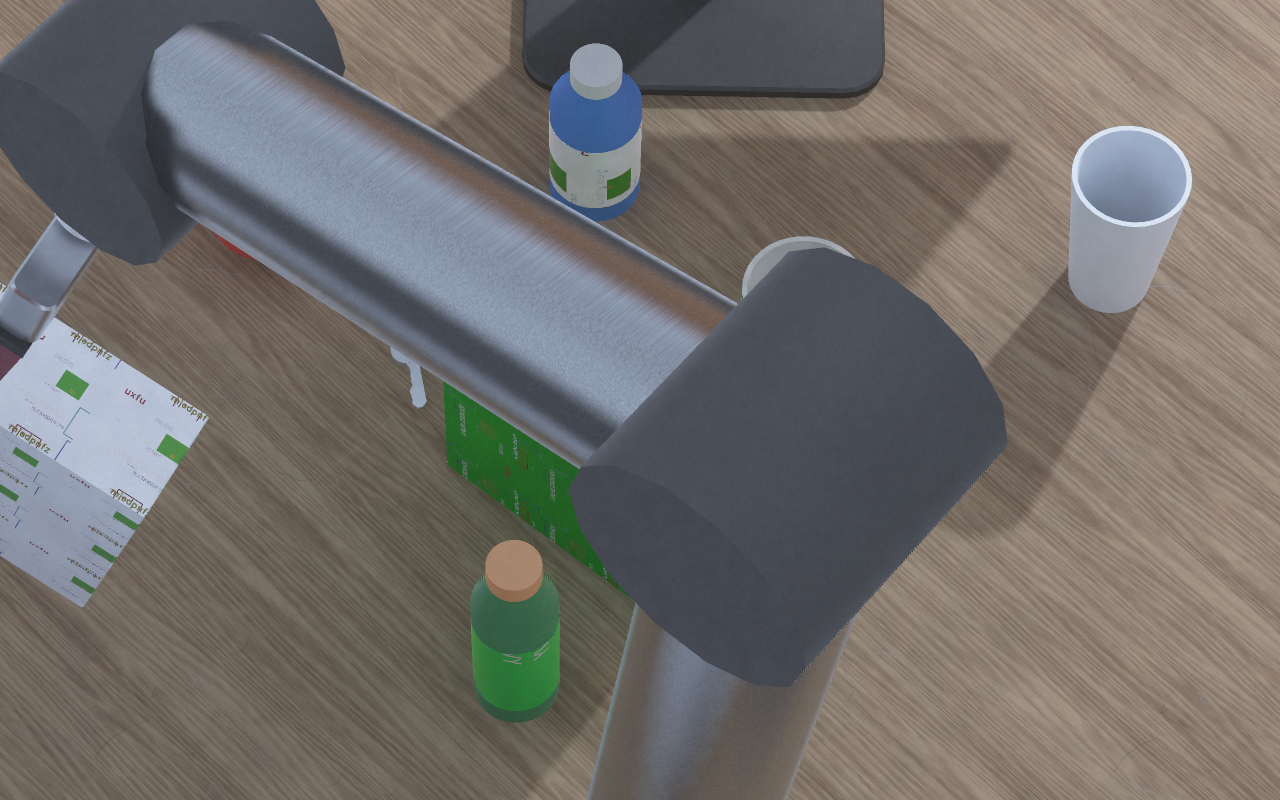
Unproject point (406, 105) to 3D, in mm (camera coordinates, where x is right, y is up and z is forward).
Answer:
(-141, 178, 2409)

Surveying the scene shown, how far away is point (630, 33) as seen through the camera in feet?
7.959

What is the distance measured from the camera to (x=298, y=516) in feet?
7.445

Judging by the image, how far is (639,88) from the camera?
7.900ft

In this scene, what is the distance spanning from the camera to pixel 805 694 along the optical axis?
1556 millimetres

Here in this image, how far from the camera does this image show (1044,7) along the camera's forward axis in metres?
2.453

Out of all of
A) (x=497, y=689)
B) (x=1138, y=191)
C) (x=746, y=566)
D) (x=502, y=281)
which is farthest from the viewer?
(x=1138, y=191)

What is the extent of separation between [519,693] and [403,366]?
241mm

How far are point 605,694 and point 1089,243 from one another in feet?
1.245

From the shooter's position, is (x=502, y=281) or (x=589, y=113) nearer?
(x=502, y=281)

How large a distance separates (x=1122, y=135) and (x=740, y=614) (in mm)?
928

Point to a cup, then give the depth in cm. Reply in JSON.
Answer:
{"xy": [1123, 214], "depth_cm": 233.8}

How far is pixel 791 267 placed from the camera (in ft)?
4.743

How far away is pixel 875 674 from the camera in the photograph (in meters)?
2.226

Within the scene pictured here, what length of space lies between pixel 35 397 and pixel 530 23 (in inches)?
22.96

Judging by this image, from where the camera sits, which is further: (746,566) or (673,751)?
(673,751)

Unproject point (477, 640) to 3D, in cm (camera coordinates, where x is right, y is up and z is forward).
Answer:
(-8.7, -12.9, 214.3)

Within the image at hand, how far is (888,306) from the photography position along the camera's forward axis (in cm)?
141.7
